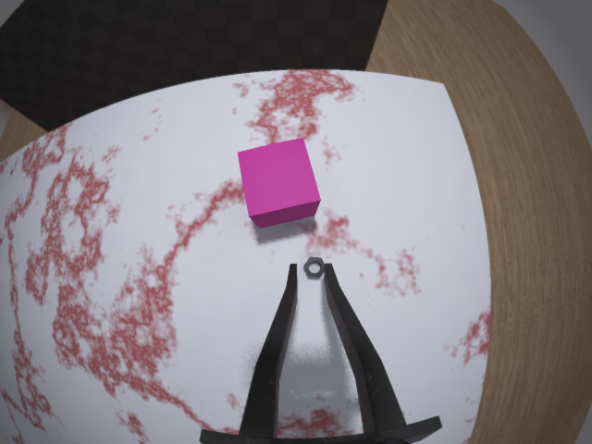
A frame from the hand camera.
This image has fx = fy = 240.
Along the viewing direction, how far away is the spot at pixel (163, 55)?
43.4 centimetres
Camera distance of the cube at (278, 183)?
15.9 centimetres
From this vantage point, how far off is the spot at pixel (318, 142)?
21.9 centimetres
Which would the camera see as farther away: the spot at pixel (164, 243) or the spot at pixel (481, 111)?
the spot at pixel (481, 111)
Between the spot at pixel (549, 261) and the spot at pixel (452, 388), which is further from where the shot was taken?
the spot at pixel (549, 261)
